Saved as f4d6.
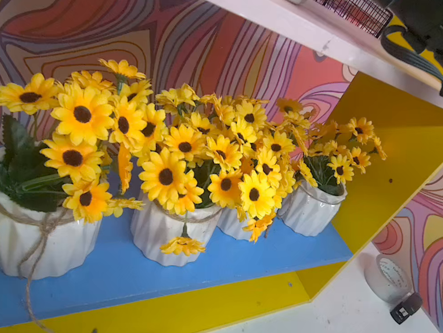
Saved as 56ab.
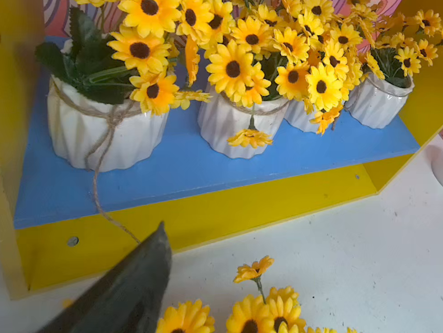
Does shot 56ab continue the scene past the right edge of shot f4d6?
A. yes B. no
B.
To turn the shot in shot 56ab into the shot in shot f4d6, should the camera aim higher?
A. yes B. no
A.
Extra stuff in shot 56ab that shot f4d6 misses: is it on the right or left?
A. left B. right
A.
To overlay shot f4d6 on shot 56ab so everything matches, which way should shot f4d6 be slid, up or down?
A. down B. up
B.
